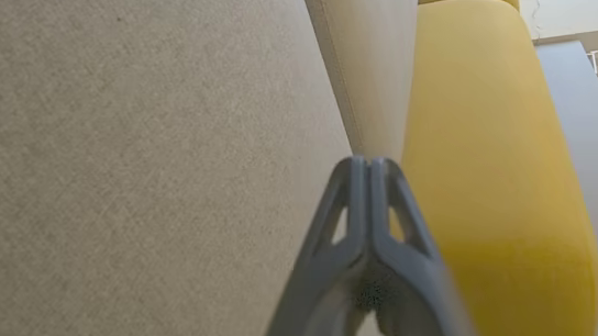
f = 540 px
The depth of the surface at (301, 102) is thirty-nine centimetres.
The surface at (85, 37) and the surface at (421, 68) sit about one hundred twenty-four centimetres from each other.
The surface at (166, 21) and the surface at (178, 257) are ten centimetres apart.
